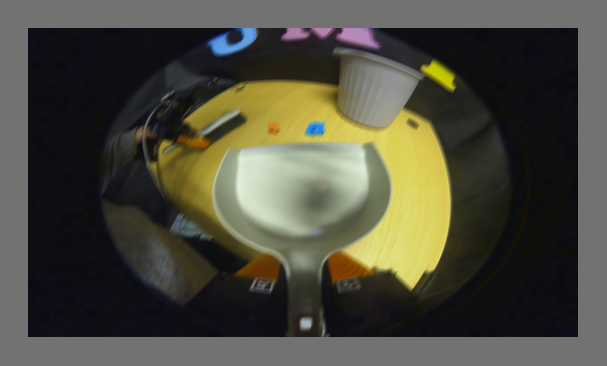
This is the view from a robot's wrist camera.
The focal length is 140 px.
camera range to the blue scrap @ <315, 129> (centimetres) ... 31.0
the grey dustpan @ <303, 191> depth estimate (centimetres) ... 17.5
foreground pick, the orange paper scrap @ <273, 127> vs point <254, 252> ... point <254, 252>
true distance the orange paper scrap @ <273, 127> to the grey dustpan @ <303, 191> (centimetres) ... 23.4
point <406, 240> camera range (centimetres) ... 20.2
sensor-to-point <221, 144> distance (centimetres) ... 32.0
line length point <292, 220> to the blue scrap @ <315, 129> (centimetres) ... 25.7
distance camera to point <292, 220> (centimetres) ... 16.2
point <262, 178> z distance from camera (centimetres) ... 18.1
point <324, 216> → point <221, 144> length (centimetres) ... 34.6
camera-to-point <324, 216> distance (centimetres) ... 16.3
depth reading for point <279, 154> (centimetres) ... 18.4
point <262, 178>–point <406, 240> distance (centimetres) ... 30.3
